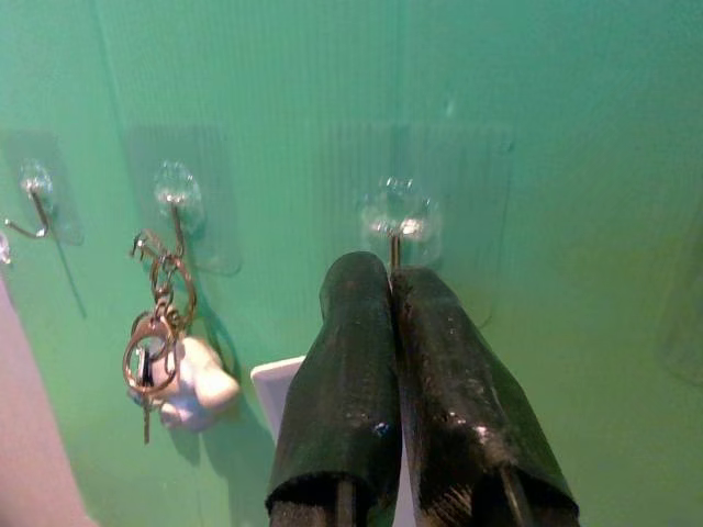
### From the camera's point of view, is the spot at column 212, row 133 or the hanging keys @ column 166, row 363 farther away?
the hanging keys @ column 166, row 363

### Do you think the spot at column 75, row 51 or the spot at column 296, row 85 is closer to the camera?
the spot at column 296, row 85

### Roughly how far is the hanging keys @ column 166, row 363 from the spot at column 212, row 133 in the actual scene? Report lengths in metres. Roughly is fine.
0.10 metres

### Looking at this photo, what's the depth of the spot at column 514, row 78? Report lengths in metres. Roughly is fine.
0.10 metres

